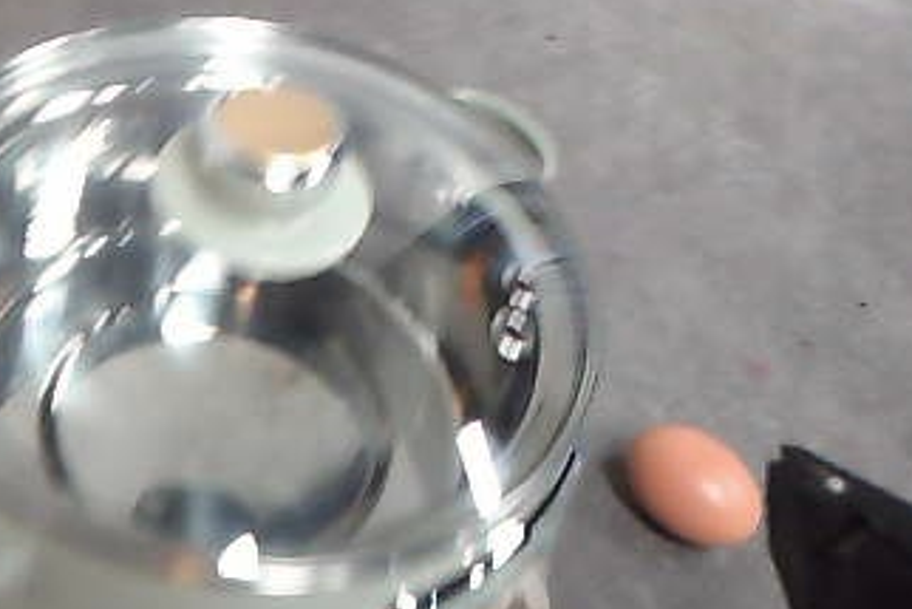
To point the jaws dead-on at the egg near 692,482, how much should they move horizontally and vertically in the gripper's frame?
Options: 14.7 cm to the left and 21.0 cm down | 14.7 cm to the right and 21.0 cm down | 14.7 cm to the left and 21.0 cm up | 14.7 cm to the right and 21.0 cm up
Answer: 14.7 cm to the right and 21.0 cm down
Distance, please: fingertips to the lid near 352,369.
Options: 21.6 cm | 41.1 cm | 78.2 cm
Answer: 41.1 cm
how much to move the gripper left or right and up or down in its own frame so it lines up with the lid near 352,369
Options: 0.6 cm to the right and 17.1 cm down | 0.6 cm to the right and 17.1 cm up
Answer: 0.6 cm to the right and 17.1 cm down
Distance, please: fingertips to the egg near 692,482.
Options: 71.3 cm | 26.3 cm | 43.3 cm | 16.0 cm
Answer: 43.3 cm
